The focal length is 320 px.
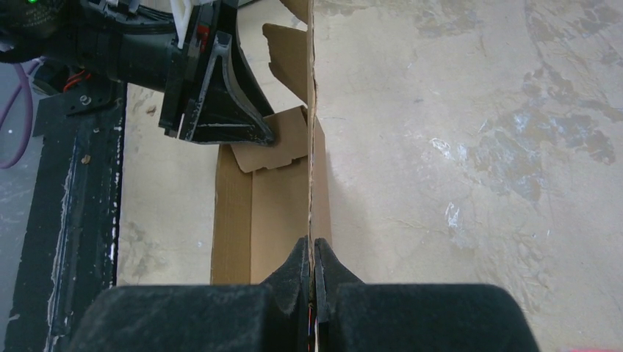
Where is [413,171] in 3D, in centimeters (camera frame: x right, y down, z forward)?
(10.1, -0.9, 33.4)

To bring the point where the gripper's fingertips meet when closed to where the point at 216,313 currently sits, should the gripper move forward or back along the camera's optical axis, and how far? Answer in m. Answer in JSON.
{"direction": "back", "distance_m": 0.115}

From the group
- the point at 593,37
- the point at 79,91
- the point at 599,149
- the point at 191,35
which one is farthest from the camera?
the point at 79,91

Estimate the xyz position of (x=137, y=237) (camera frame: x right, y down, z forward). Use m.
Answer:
(-0.202, 0.064, 0.354)

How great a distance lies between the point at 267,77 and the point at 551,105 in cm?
33.1

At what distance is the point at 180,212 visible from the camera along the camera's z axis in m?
0.36

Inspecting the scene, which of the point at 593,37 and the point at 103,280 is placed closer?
the point at 103,280

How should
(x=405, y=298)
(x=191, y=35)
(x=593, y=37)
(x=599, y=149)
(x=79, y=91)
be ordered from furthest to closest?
1. (x=79, y=91)
2. (x=593, y=37)
3. (x=599, y=149)
4. (x=191, y=35)
5. (x=405, y=298)

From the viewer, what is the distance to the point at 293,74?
0.28 metres

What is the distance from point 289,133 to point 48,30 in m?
0.19

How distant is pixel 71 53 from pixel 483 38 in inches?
16.46

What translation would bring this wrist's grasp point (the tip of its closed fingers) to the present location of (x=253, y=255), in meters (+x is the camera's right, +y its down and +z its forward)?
(-0.063, 0.049, 0.173)

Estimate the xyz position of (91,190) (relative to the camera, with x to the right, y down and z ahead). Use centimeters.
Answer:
(-27.6, 1.2, 38.5)

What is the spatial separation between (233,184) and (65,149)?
0.27 metres

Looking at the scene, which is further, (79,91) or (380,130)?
(79,91)

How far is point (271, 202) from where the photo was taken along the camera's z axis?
336 millimetres

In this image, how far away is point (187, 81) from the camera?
0.23 m

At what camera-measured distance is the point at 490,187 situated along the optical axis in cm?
31.5

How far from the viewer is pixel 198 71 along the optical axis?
0.742 ft

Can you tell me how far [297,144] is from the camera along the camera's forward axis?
1.046 feet

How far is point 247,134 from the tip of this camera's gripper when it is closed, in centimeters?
16.7

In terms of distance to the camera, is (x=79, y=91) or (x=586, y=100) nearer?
(x=586, y=100)

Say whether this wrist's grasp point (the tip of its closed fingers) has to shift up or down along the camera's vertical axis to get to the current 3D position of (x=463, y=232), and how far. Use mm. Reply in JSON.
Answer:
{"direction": "down", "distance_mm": 23}

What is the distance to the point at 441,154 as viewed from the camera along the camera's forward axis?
337mm

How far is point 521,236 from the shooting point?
293 mm

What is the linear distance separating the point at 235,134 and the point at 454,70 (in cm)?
26.7

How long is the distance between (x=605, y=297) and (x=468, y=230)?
116 mm
